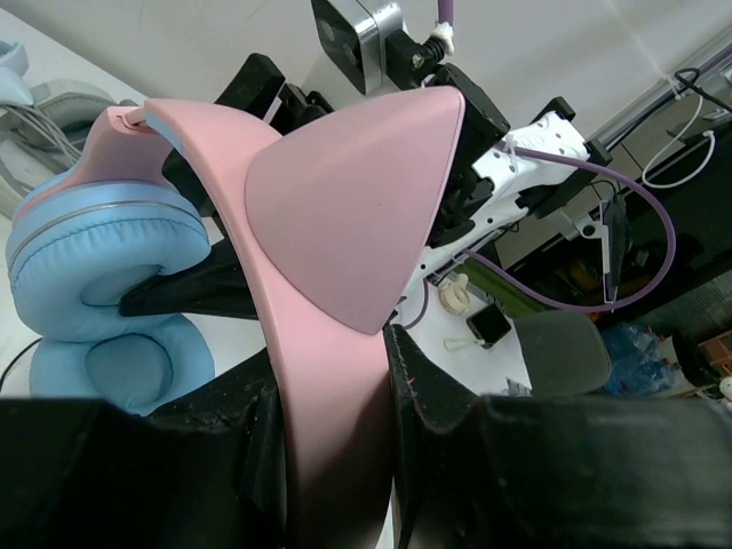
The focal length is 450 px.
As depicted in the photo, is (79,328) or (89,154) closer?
(89,154)

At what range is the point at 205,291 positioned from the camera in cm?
21.2

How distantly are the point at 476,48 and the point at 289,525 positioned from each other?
75.0cm

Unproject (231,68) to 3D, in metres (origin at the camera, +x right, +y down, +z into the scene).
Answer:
(-0.211, -0.331, 0.702)

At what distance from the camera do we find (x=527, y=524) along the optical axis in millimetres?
29

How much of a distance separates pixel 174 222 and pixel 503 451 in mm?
178

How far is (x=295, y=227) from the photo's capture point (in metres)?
0.09

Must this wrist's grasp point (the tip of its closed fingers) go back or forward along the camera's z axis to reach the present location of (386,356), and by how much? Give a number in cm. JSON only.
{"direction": "back", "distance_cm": 4.8}

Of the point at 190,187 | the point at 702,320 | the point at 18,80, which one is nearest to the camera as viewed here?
the point at 190,187

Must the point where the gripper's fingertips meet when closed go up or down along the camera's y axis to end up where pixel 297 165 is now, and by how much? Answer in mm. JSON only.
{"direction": "up", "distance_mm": 40}

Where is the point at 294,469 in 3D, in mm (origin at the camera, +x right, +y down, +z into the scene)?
(-14, 37, 86)

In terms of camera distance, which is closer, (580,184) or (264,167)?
(264,167)

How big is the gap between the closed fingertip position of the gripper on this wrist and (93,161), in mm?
108

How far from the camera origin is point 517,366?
103.1 centimetres

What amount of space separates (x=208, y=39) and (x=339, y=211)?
715 millimetres

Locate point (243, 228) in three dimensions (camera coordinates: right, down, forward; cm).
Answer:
(-2.5, -1.0, 9.1)

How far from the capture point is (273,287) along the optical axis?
9.1cm

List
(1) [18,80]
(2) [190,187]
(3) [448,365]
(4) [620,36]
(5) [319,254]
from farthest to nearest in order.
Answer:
(3) [448,365]
(4) [620,36]
(1) [18,80]
(2) [190,187]
(5) [319,254]

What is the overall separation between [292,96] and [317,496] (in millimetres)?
209

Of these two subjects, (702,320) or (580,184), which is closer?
(580,184)

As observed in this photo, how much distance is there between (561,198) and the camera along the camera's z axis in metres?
0.52

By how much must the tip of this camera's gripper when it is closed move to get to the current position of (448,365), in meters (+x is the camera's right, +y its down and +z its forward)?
(0.162, 0.147, 0.697)

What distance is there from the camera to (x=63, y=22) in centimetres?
65.5

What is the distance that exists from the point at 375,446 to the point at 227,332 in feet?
1.66

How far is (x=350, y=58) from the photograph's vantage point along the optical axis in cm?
23.2

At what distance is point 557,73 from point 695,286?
7.392 ft

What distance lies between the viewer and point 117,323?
0.20 m
